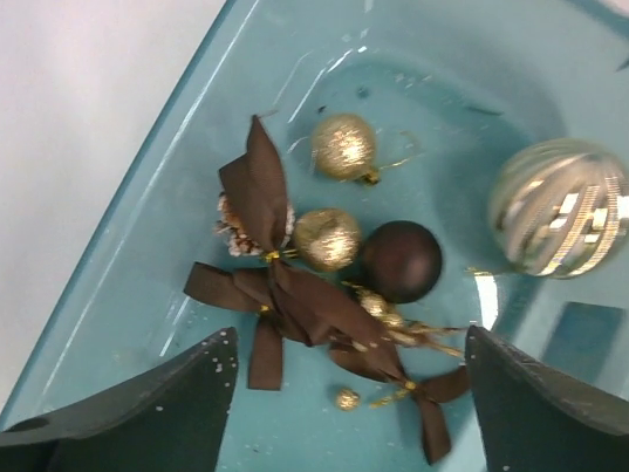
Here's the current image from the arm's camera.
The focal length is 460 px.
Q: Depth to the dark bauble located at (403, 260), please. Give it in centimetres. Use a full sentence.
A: The depth of the dark bauble located at (403, 260) is 24.4 centimetres.
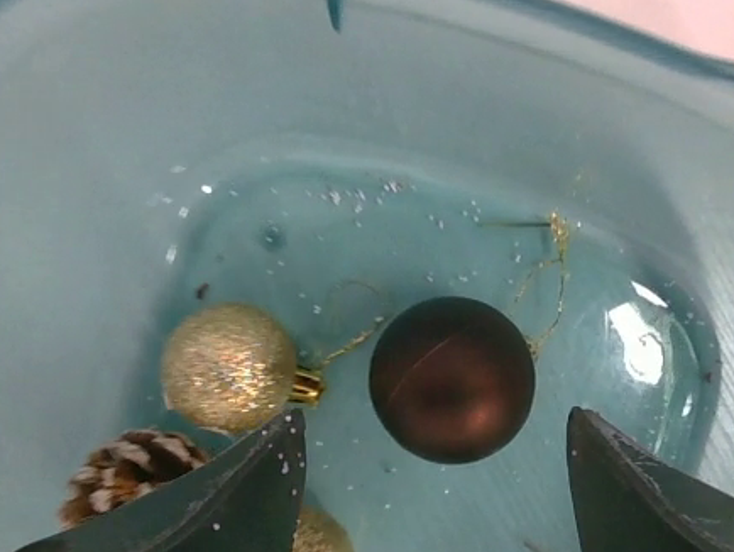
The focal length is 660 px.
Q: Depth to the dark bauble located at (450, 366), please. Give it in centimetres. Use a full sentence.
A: The depth of the dark bauble located at (450, 366) is 17.0 centimetres.
